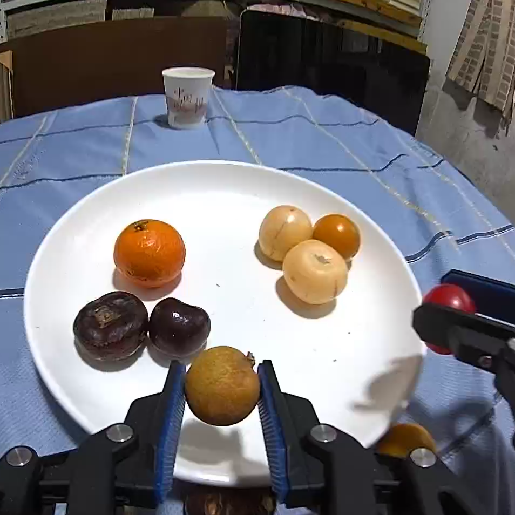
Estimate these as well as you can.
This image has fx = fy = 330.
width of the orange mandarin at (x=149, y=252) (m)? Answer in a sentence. My estimate is 0.045 meters.
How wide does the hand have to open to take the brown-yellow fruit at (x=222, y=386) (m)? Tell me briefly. Approximately 0.025 meters.
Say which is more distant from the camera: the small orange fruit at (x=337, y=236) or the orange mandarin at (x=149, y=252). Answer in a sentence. The small orange fruit is further.
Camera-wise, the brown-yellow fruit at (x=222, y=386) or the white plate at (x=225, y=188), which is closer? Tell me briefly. the brown-yellow fruit
